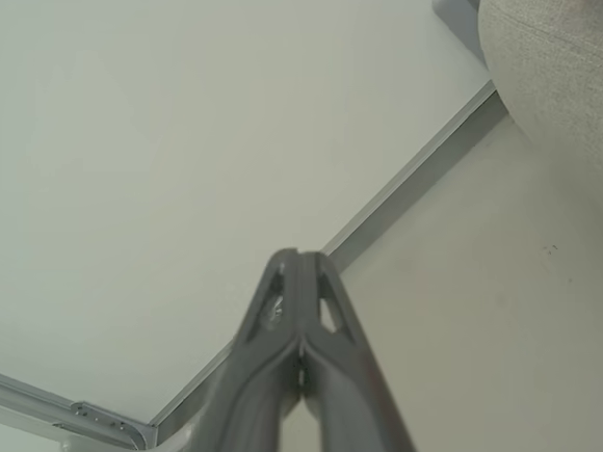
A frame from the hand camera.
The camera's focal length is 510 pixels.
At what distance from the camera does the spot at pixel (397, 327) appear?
About 723 millimetres

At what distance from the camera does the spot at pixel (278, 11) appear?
About 630 millimetres

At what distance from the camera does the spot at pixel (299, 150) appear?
About 737 millimetres

